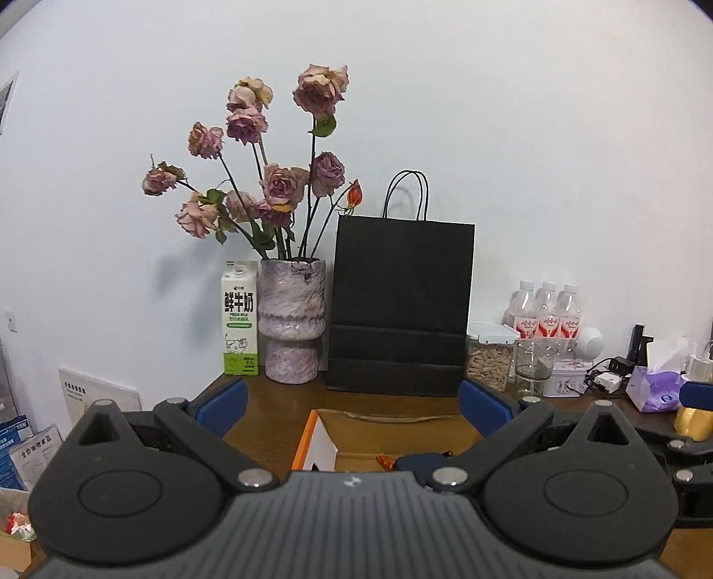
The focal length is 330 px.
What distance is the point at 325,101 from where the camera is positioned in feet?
1.267

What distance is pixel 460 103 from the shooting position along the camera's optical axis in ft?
2.078

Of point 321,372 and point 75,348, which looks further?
point 75,348

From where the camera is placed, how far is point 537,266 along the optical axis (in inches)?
26.61

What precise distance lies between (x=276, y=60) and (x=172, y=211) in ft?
1.488

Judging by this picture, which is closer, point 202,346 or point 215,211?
point 215,211

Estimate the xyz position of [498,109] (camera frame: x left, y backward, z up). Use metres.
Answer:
(-0.333, -0.628, 0.435)

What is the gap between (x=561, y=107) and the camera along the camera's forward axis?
0.608m

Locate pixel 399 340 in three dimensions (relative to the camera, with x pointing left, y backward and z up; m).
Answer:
(-0.084, -0.607, -0.077)

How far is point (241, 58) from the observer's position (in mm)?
645

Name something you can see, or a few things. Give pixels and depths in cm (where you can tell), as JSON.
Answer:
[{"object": "small orange wrapper", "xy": [383, 461], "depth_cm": 38.4}, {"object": "black paper bag", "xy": [401, 307], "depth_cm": 60.2}, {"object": "seed jar", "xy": [487, 356], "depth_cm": 60.4}, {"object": "milk carton", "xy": [241, 319], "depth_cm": 63.8}, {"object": "glass", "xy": [534, 362]}]

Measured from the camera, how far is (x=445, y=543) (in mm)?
41

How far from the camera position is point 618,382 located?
574 mm

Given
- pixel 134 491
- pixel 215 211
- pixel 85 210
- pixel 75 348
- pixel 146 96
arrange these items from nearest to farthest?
pixel 134 491 < pixel 215 211 < pixel 146 96 < pixel 85 210 < pixel 75 348

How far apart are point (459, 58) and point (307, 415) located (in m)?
0.837

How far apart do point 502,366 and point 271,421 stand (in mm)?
445

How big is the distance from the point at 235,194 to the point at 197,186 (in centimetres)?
18.5

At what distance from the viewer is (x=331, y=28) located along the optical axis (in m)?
0.620
